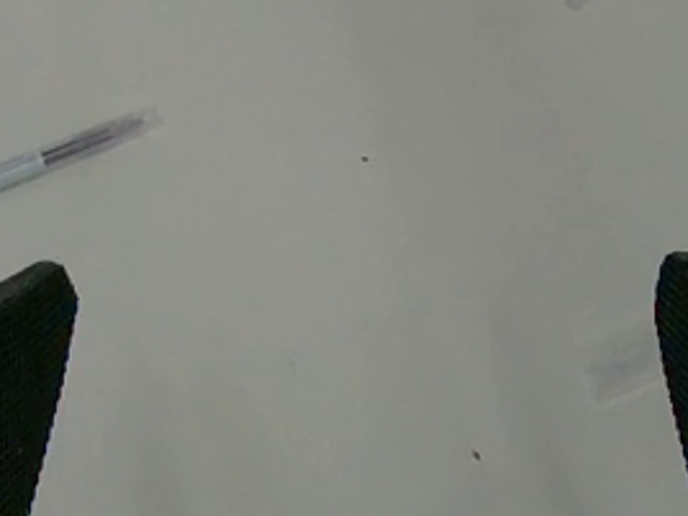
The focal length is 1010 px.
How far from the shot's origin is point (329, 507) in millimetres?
358

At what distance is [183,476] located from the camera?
0.36m

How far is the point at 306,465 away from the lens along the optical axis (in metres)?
0.36

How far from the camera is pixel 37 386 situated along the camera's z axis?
0.453ft

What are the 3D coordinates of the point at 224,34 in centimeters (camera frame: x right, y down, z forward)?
(-5.6, -10.5, 46.8)

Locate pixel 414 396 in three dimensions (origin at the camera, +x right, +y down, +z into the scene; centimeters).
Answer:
(2.7, 5.1, 38.3)

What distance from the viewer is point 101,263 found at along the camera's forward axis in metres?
0.40

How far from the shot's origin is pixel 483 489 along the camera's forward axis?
367mm

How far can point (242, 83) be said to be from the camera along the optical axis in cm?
45.2

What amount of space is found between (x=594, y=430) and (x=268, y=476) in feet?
0.40

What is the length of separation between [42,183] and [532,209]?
0.21 m

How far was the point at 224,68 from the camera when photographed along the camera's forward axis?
45.7cm

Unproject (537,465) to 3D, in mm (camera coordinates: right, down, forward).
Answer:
(71, 75, 373)

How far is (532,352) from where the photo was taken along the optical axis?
1.304 feet

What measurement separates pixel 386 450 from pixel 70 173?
172mm

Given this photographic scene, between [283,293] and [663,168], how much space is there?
18.6 centimetres

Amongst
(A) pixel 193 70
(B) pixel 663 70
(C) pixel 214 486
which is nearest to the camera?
(C) pixel 214 486

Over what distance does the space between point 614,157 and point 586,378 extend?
11.4 centimetres

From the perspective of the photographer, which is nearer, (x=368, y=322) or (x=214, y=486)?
(x=214, y=486)

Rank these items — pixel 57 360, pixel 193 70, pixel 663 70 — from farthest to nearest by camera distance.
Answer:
pixel 663 70, pixel 193 70, pixel 57 360

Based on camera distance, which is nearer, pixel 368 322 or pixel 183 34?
pixel 368 322

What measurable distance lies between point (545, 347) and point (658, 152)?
12.2 cm

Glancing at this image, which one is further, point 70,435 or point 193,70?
point 193,70
